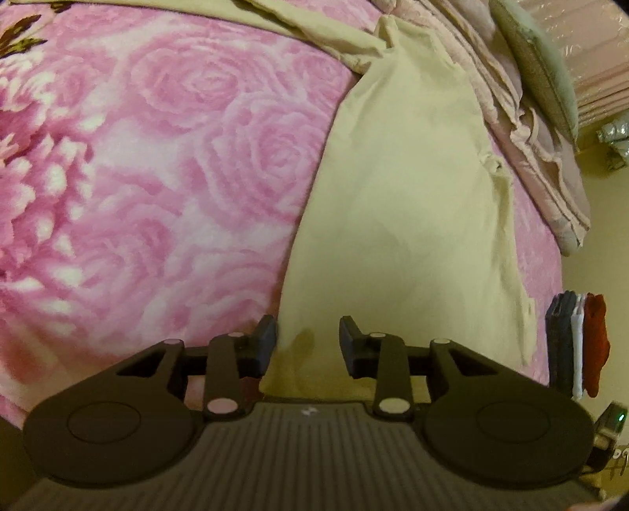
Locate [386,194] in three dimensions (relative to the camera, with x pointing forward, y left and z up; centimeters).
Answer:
(26.8, -6.8, 6.2)

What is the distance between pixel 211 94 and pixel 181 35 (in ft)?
0.253

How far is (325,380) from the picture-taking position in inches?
7.50

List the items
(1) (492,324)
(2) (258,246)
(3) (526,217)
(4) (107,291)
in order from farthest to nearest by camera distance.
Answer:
(3) (526,217), (1) (492,324), (2) (258,246), (4) (107,291)

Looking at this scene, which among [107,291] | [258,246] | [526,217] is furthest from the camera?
[526,217]

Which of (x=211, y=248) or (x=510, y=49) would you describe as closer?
(x=211, y=248)

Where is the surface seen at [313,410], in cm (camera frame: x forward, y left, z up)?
(6.2, 0.0, -3.5)

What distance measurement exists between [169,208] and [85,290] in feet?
0.232

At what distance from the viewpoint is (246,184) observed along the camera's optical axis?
0.194m

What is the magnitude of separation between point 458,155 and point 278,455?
46.1 cm

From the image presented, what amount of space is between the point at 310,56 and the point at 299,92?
0.227ft

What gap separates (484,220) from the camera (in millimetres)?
396

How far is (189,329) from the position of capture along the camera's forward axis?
15.6cm

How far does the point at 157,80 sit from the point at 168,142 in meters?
0.058

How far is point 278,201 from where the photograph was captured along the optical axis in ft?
0.676

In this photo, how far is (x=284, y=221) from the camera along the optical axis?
206 millimetres

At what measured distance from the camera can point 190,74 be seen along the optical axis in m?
0.180

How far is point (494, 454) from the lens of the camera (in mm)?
41

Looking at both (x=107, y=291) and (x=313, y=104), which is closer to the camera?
(x=107, y=291)

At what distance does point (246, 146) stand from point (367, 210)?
115 mm

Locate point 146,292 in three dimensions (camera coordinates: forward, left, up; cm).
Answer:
(14.6, 9.4, -1.8)

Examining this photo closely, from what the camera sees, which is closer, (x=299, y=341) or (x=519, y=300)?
(x=299, y=341)

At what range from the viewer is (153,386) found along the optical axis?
0.210ft
